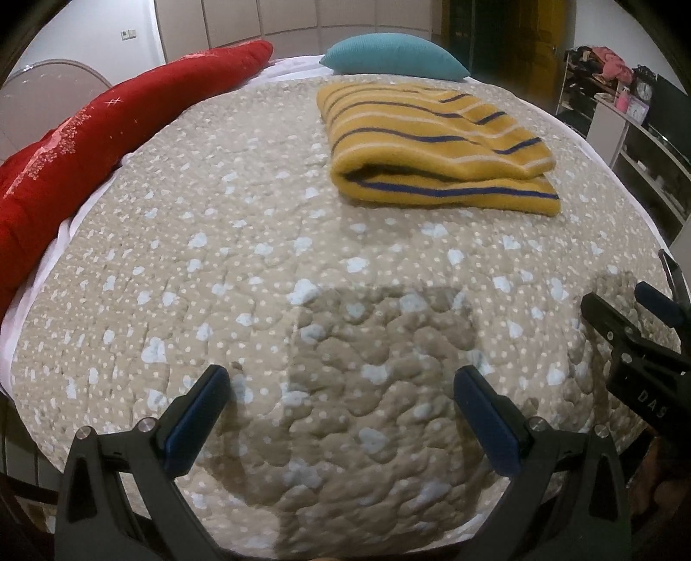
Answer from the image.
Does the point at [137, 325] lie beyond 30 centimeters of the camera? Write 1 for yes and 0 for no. 0
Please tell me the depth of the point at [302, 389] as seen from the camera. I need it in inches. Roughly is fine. 4
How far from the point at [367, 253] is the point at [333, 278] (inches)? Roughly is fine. 1
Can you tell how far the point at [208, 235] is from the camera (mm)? 186
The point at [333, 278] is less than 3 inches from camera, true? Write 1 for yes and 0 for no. 0
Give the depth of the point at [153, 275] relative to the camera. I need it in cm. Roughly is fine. 16
